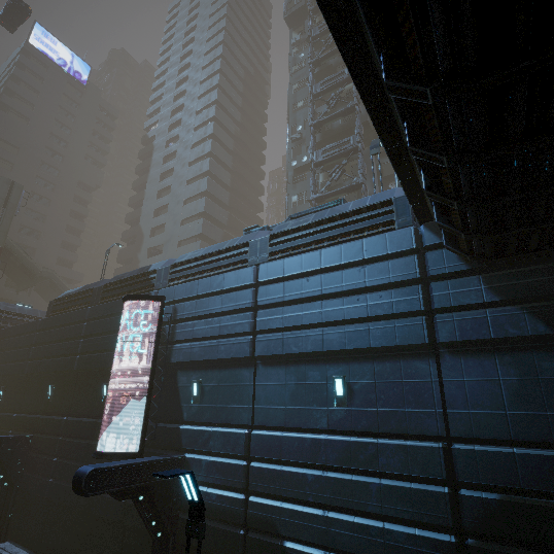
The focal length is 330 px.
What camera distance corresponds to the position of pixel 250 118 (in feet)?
178

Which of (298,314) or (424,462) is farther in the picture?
(298,314)

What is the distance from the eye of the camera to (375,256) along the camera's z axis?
406 inches

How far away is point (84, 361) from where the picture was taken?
57.5ft

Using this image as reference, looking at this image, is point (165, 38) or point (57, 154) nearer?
point (57, 154)

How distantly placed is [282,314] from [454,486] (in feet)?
22.0

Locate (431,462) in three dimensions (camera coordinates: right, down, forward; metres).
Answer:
(3.73, 4.49, 7.72)

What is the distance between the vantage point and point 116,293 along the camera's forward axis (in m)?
18.8

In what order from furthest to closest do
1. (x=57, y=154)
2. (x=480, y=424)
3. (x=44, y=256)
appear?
(x=57, y=154), (x=44, y=256), (x=480, y=424)

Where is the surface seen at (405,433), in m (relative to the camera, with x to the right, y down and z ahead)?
(3.35, 4.09, 8.42)

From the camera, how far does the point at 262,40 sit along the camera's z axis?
63548 millimetres

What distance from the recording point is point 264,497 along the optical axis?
32.4 ft

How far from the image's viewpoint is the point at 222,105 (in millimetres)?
47771

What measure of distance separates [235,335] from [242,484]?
16.2 feet

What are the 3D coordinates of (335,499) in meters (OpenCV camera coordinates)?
(1.56, 6.01, 8.62)

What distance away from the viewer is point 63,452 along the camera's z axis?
16.0 m

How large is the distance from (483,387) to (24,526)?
21886mm

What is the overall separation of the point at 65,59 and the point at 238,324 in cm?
7522

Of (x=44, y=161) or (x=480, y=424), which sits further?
(x=44, y=161)

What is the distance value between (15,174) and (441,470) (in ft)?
216

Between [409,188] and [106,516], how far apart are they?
16407 mm

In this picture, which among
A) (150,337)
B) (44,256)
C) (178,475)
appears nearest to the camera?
(178,475)

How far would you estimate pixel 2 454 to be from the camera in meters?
16.8
